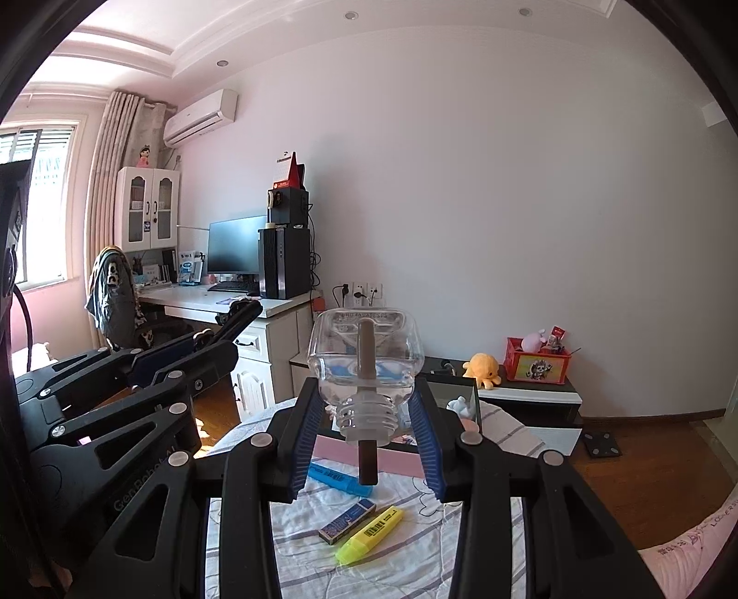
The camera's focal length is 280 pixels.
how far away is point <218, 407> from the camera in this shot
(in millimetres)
around 1649 mm
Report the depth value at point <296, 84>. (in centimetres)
around 146.6 cm
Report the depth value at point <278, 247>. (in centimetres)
around 136.1 cm
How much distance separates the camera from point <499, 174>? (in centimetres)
around 126.5 cm
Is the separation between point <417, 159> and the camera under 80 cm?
no
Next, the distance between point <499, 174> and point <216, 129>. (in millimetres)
around 2143 mm
